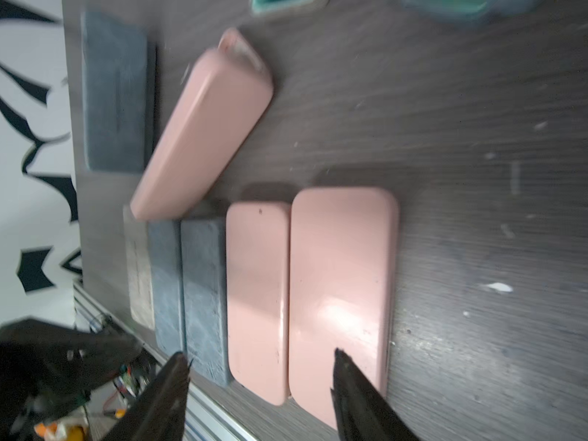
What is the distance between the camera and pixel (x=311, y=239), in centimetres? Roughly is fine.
18
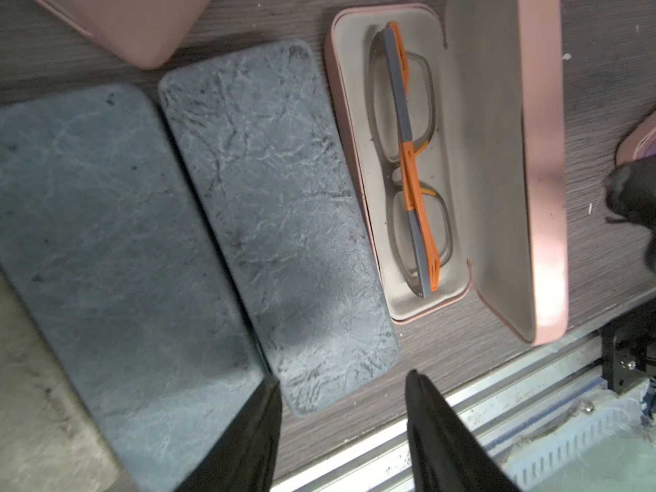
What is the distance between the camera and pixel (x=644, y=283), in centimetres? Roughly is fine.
26
